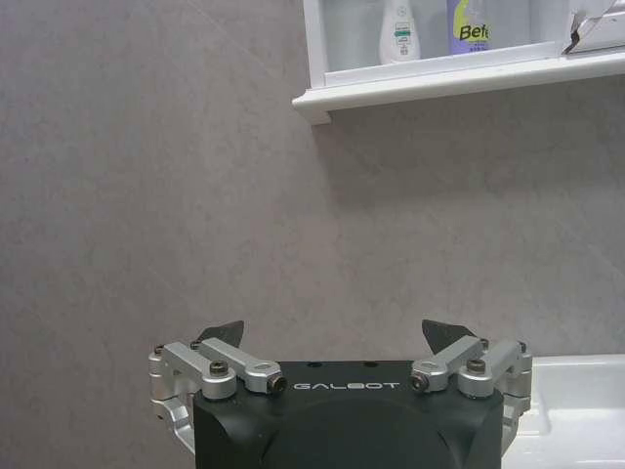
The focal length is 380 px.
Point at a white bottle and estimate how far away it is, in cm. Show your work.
Position in the image: (400, 46)
Edge pixels: (381, 32), (415, 28)
Span in the image = √((415 − 381)² + (32 − 28)²) = 34 px
True span ≈ 3.9 cm
Depth = focal length × true span ÷ span in the image = 380 × 3.9 ÷ 34 = 43.6 cm
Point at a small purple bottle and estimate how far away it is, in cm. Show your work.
Position in the image: (470, 28)
Edge pixels: (448, 27), (489, 25)
Span in the image = √((489 − 448)² + (27 − 25)²) = 41 px
True span ≈ 4.4 cm
Depth = focal length × true span ÷ span in the image = 380 × 4.4 ÷ 41 = 40.8 cm
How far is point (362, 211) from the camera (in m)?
0.555
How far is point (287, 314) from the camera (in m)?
0.596
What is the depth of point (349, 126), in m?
0.540
